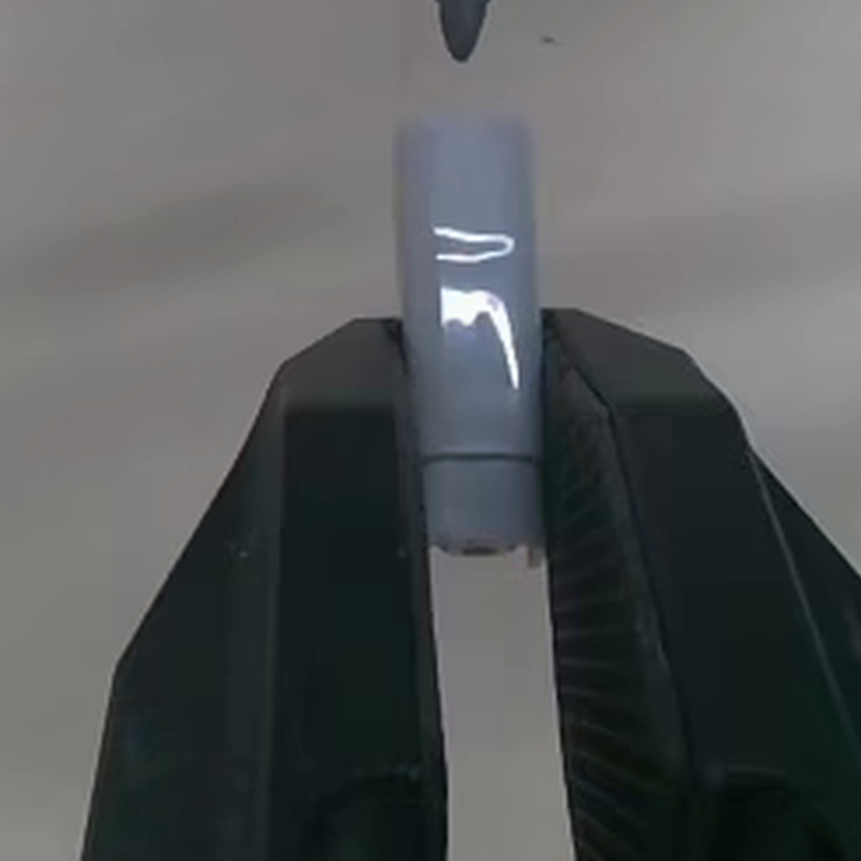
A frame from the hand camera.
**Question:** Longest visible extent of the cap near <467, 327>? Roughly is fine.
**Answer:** 3 cm

